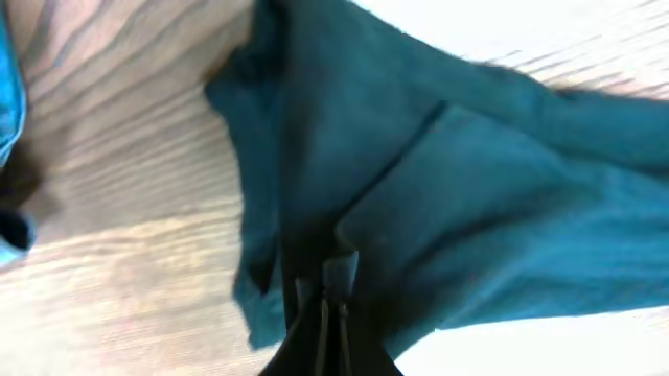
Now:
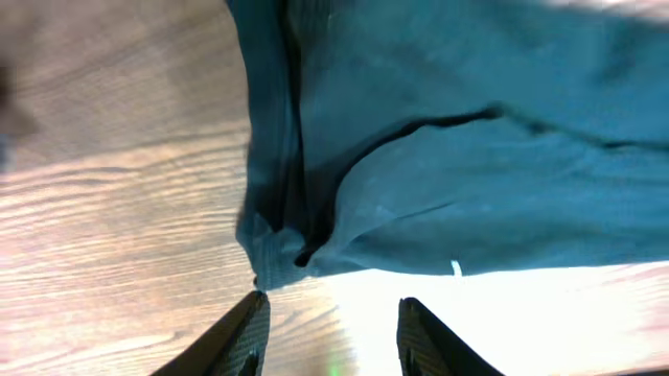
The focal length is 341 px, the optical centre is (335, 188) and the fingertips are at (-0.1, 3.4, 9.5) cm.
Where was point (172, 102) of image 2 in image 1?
[178, 182]
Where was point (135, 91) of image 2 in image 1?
[146, 175]
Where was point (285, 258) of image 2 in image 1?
[276, 318]
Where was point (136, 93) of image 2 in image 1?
[147, 176]
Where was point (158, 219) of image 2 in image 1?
[162, 282]
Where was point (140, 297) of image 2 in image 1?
[144, 355]
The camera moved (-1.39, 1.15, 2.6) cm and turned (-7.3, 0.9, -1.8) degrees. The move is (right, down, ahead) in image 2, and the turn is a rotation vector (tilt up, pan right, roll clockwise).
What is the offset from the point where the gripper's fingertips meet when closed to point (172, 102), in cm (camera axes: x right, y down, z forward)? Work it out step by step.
Same point in image 1: (178, 182)
Lens distortion: small
Corrected for the turn = (178, 182) rotated by (7.3, -0.9, 1.8) degrees = (171, 133)
Parallax in y = 133 - 102 = 31 px
Pixels from centre = 133 - 188 = -55 px
Depth = (focal length * move down - pixels from centre * move ahead) / parallax = (341 * 1.15 - (-55) * 2.6) / 31 = (392.15 - (-143)) / 31 = 535.15 / 31 = 17.3 cm
Right of the camera = (x - centre x) * depth / focal length = (172 - 335) * 17.3 / 341 = -8.3 cm
Down from the camera = (y - centre y) * depth / focal length = (102 - 188) * 17.3 / 341 = -4.4 cm
From the fingertips = (right, down, depth) - fingertips = (-8.3, -4.4, 17.3) - (-0.1, 3.4, 9.5) = (-8.2, -7.8, 7.8) cm
Between the fingers? no
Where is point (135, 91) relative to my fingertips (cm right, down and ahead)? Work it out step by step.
Same point in image 1: (146, 175)
Lens distortion: small
Corrected for the turn = (146, 175) rotated by (7.3, -0.9, 1.8) degrees = (137, 125)
Parallax in y = 125 - 91 = 34 px
Pixels from centre = 125 - 188 = -63 px
Depth = (focal length * move down - pixels from centre * move ahead) / parallax = (341 * 1.15 - (-63) * 2.6) / 34 = (392.15 - (-163.8)) / 34 = 555.95 / 34 = 16.4 cm
Right of the camera ~ -9.7 cm
Down from the camera ~ -4.8 cm
From the fingertips = (right, down, depth) - fingertips = (-9.7, -4.8, 16.4) - (-0.1, 3.4, 9.5) = (-9.6, -8.2, 6.9) cm
Between the fingers? no
